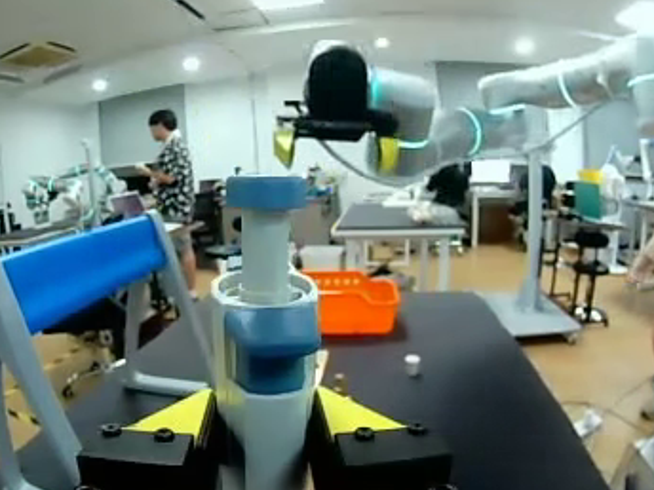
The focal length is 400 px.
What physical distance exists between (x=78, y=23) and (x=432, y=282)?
3.98m

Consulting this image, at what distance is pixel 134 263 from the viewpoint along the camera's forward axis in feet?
1.37

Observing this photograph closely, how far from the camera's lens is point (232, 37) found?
377.1 cm

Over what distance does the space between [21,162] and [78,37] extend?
232.6cm

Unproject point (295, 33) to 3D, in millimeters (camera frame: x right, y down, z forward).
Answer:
(-263, -2249, 3864)

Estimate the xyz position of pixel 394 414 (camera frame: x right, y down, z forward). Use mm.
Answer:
(95, 222, 496)

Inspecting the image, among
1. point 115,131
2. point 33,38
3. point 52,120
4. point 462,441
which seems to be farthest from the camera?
point 115,131

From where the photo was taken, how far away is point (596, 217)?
2326 mm

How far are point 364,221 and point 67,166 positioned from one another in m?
5.21

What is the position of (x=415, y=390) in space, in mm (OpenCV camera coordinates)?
(134, 209, 553)

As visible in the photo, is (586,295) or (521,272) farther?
(521,272)

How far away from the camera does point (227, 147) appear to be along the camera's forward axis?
5.68 m

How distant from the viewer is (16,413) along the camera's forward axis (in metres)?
1.46

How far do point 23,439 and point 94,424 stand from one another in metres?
1.47

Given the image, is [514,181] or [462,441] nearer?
[462,441]

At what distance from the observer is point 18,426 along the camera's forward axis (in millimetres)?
1357

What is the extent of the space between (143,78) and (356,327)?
5.45 meters

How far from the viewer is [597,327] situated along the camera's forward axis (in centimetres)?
236.0

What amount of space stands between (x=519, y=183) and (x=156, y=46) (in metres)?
4.91

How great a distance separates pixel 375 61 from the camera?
203.97 inches

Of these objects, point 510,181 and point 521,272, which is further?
point 510,181

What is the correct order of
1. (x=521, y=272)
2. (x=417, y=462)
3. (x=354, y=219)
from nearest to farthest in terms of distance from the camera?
1. (x=417, y=462)
2. (x=354, y=219)
3. (x=521, y=272)

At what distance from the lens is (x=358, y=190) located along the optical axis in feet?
17.76
